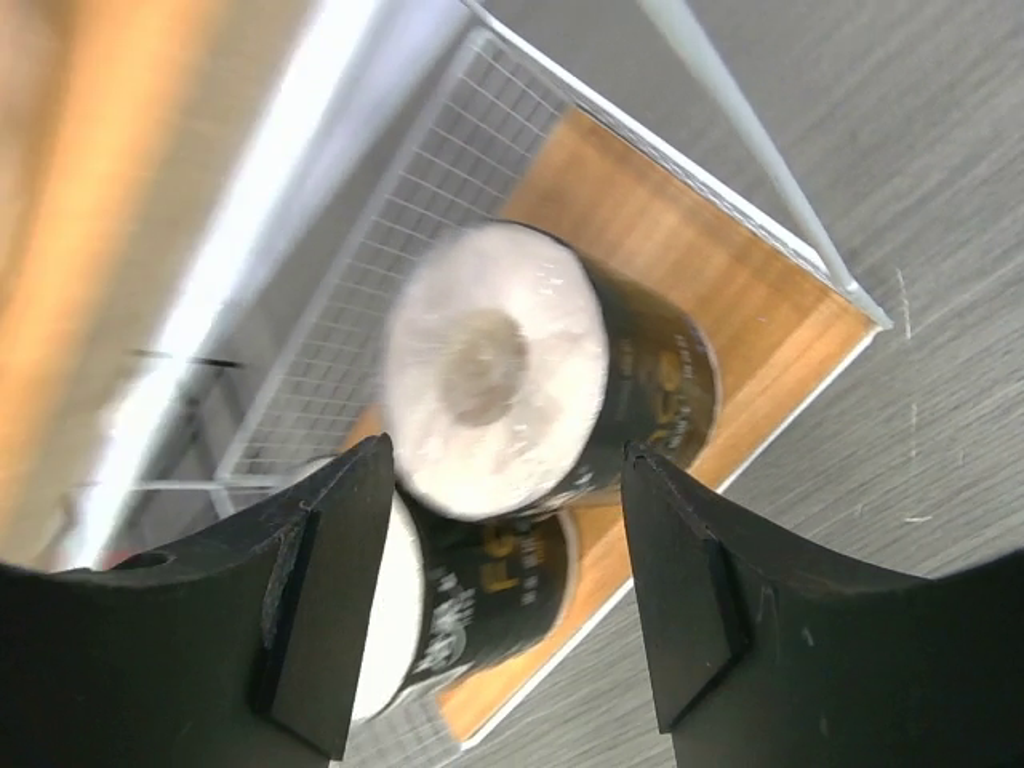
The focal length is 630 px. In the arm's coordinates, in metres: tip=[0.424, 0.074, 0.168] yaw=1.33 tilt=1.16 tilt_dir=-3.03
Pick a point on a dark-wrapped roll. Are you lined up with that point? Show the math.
Dark-wrapped roll: at (528, 386)
Going straight down, the gripper lands at: (725, 472)
Gap right in the picture: about -0.024 m
Gap up in the picture: about 0.025 m
Picture right, in the arm's axes = (cos(yaw), sin(yaw)) = (cos(1.33), sin(1.33)) = (0.238, 0.971)
Picture up, in the arm's axes = (-sin(yaw), cos(yaw)) = (-0.971, 0.238)
Move = gap right * picture right + gap up * picture up = -0.024 * (0.238, 0.971) + 0.025 * (-0.971, 0.238) = (-0.030, -0.017) m
Goal = tip + move = (0.424, 0.074) + (-0.030, -0.017) = (0.394, 0.057) m
Length of the move = sqrt((-0.030)^2 + (-0.017)^2) = 0.034 m
Lined up (within 0.02 m)? 0.034 >= 0.02, so no
